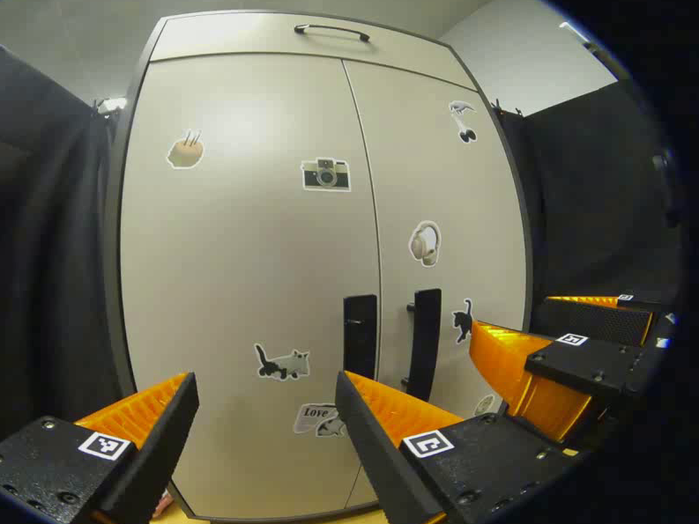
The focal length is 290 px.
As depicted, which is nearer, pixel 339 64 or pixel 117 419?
pixel 117 419

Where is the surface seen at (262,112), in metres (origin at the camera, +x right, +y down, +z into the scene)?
(-0.082, -0.182, 0.251)

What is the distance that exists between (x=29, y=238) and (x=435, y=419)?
0.844 meters

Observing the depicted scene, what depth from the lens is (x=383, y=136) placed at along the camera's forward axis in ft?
0.969

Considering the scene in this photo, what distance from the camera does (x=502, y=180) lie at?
14.33 inches

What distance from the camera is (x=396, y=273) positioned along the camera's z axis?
29.8cm

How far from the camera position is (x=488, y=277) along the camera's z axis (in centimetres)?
34.7

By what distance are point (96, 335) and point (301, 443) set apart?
750 millimetres

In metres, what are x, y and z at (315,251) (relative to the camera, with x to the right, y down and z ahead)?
(-0.033, -0.011, 0.268)

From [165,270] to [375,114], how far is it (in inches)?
11.89

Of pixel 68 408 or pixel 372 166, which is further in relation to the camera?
pixel 68 408

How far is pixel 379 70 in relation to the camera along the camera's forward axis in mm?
299

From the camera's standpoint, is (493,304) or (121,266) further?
(493,304)

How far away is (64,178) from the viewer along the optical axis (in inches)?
18.79

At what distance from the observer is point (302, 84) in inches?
10.49

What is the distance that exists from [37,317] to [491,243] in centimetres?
96.0

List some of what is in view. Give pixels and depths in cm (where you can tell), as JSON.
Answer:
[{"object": "pale double-door shoe cabinet", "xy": [249, 284], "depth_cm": 24.5}, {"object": "dark bar handle", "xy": [331, 31]}]

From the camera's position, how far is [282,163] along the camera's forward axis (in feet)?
0.847
